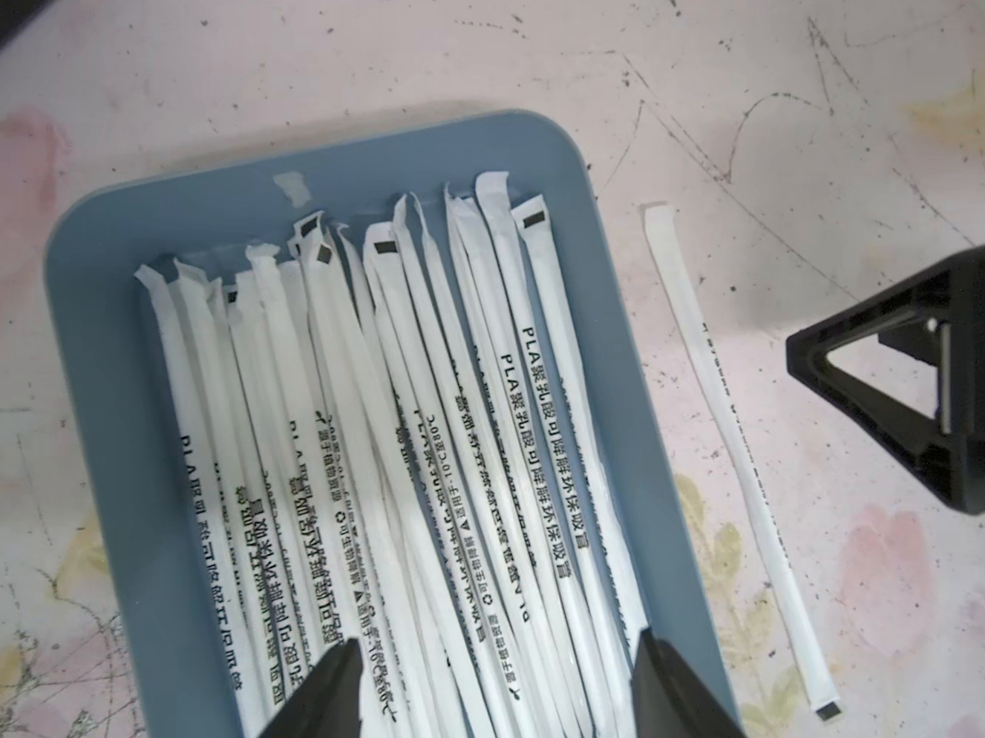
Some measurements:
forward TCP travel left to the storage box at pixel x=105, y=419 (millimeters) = 81
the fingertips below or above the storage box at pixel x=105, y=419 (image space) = below
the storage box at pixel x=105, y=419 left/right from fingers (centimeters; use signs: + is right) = -13.1
